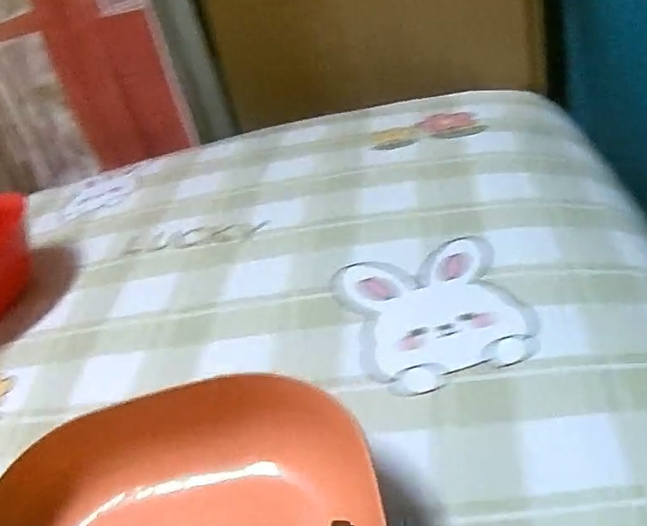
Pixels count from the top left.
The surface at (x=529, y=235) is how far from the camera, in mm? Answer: 303 mm or so.
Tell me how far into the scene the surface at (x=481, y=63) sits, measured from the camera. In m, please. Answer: About 0.512 m from the camera.
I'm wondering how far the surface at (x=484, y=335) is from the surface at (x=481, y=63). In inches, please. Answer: About 13.4 in.
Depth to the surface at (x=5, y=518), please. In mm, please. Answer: Looks like 171 mm.
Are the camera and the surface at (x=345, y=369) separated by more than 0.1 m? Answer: Yes
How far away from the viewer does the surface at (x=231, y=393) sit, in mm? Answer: Roughly 191 mm from the viewpoint.
